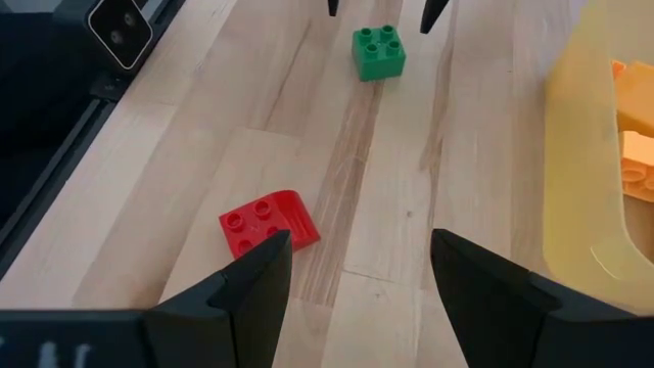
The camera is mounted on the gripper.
Please report the distance between the lens and the spot at (306, 306). Give it in metres. ~0.174 m
Depth of the spot at (221, 232) from the viewer, in metres? ~0.191 m
please estimate depth for the spot at (597, 103)
Give it in metres. ~0.164 m
how far is the spot at (362, 342) from the spot at (123, 346) in real life
Give it in metres. ~0.150 m
depth check: the spot at (279, 35) beyond the spot at (123, 346)? yes
If you measured straight from the spot at (221, 232) to the spot at (306, 306) with a ruler, what would you get, in metres? ~0.065 m
distance from camera to the spot at (555, 113), in metres? ~0.215 m
